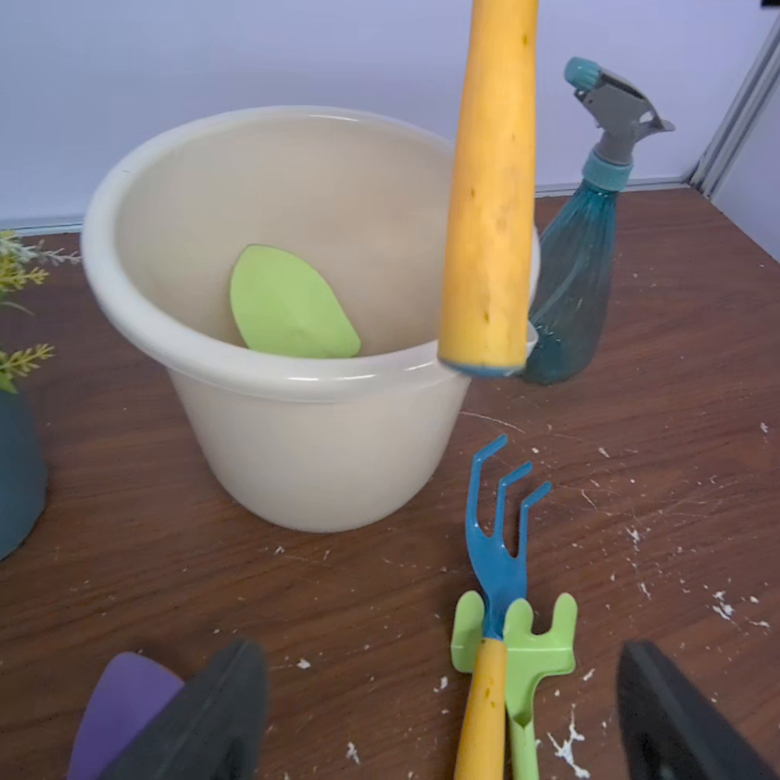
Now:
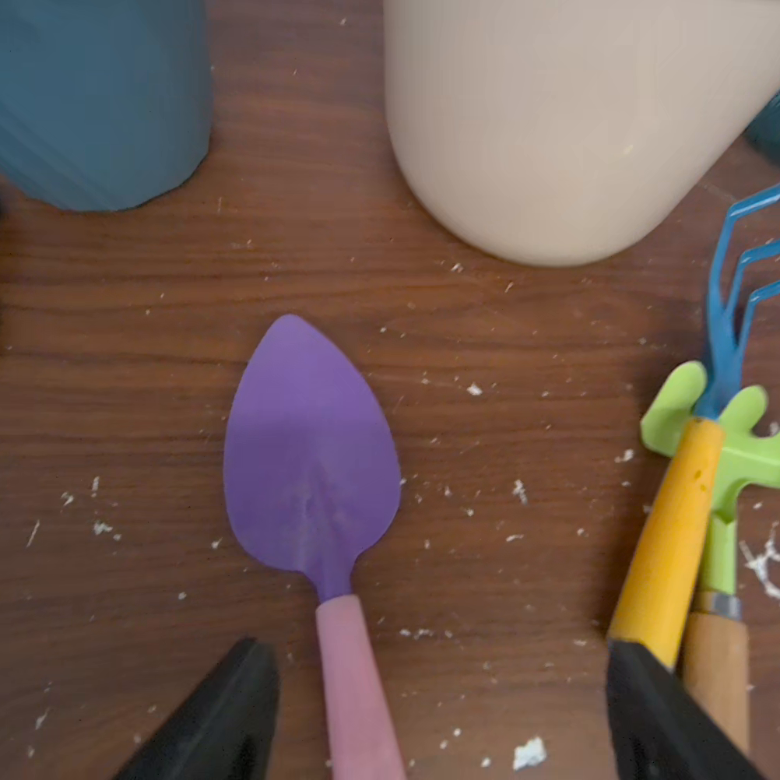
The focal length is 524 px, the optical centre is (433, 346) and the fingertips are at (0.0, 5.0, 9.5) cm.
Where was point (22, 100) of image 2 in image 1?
out of view
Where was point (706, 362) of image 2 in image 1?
[479, 590]
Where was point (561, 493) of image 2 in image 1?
[390, 742]
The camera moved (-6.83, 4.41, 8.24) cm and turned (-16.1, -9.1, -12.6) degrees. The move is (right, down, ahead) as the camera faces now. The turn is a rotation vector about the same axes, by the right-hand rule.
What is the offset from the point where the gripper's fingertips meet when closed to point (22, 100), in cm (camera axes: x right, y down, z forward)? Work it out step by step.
Match in image 1: out of view, so can't triangulate
Depth ~ 19.4 cm
Right of the camera ~ -15.3 cm
Down from the camera ~ -8.6 cm
From the fingertips = (right, down, depth) - fingertips = (-15.3, -8.6, 19.4) - (0.0, 5.0, 9.5) = (-15.3, -13.6, 9.9) cm
Between the fingers? no
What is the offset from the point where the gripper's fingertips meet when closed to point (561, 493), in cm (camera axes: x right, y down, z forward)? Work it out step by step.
Match in image 1: (390, 742)
Lens distortion: small
Without the rotation = (390, 742) rotated by (16.1, 9.1, 12.6) degrees = (416, 538)
Shift in x = 416 - 561 = -145 px
Pixels from centre = 416 - 433 = -17 px
Depth = (focal length * move right - pixels from centre * move ahead) / shift = (524 * (-6.83) - (-17) * 8.24) / (-145) = (-3578.92 - (-140.08)) / (-145) = -3438.84 / (-145) = 23.7 cm
Right of the camera ~ 5.8 cm
Down from the camera ~ 6.2 cm
From the fingertips = (right, down, depth) - fingertips = (5.8, 6.2, 23.7) - (0.0, 5.0, 9.5) = (5.8, 1.2, 14.2) cm
Between the fingers? no
